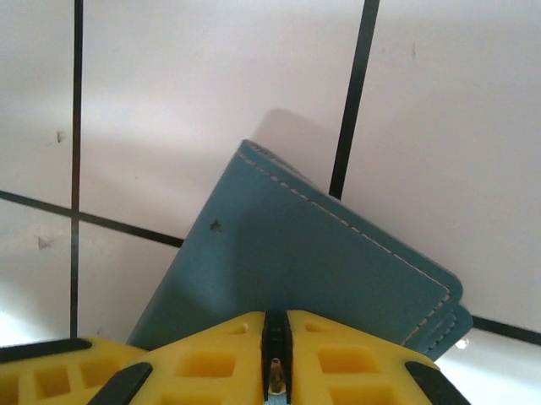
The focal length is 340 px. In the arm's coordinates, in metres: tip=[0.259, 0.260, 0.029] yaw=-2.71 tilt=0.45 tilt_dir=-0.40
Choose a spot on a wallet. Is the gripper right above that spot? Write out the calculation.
Wallet: at (271, 244)
Where the gripper would land: (279, 326)
Offset right in the image ~ -0.001 m
Offset up in the image ~ 0.025 m
Image right, in the arm's axes = (cos(yaw), sin(yaw)) = (cos(-2.71), sin(-2.71)) = (-0.908, -0.418)
Image up, in the arm's axes = (-sin(yaw), cos(yaw)) = (0.418, -0.908)
Move = offset right * image right + offset up * image up = -0.001 * (-0.908, -0.418) + 0.025 * (0.418, -0.908) = (0.011, -0.022) m
Target = tip + move = (0.259, 0.260) + (0.011, -0.022) = (0.270, 0.238) m
Distance to move = sqrt(0.011**2 + (-0.022)**2) = 0.025 m
Lined up (within 0.02 m)? 0.025 >= 0.02, so no
